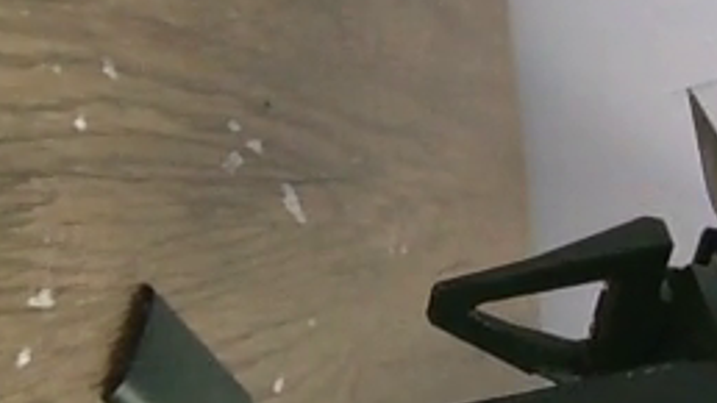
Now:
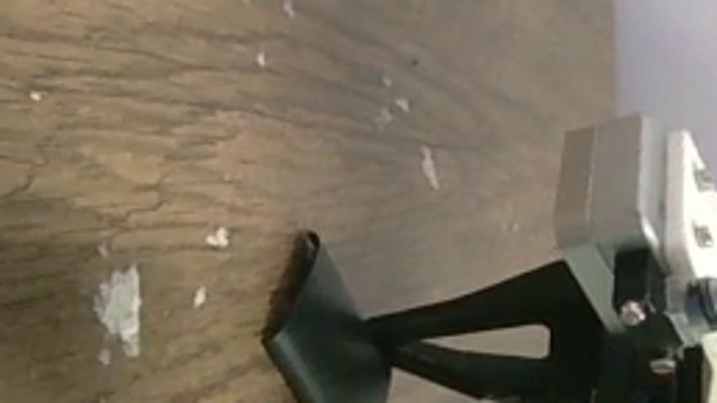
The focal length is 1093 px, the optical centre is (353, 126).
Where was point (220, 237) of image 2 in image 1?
[44, 298]
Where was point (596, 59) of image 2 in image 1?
[492, 75]
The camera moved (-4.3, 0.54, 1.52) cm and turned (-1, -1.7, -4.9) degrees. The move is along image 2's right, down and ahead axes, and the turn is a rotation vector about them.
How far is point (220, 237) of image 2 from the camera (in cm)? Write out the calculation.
Same point in image 1: (44, 298)
Lens distortion: small
With the camera's turn undone = (44, 298) rotated by (1, 1.7, 4.9) degrees = (67, 252)
Parallax in x = 67 - 220 = -153 px
Pixels from centre = 67 - 353 = -286 px
Depth = (focal length * move right - pixels from centre * move ahead) / parallax = (1093 * (-4.3) - (-286) * 1.52) / (-153) = (-4699.9 - (-434.72)) / (-153) = -4265.18 / (-153) = 27.9 cm
